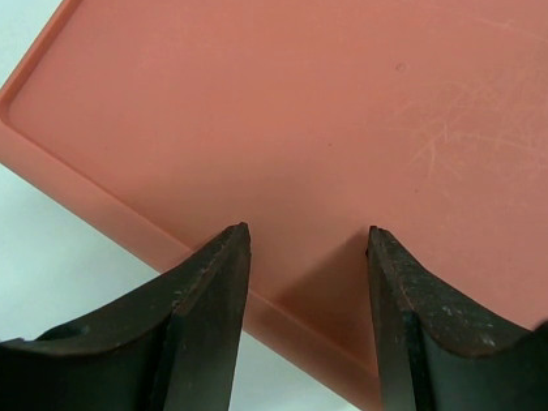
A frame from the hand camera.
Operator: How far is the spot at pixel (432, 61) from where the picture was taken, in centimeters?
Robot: 14.9 centimeters
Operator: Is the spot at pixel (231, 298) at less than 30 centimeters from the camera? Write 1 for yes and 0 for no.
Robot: 1
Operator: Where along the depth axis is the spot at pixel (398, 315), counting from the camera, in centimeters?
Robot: 8.9 centimeters
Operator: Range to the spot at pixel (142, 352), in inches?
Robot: 2.9 inches
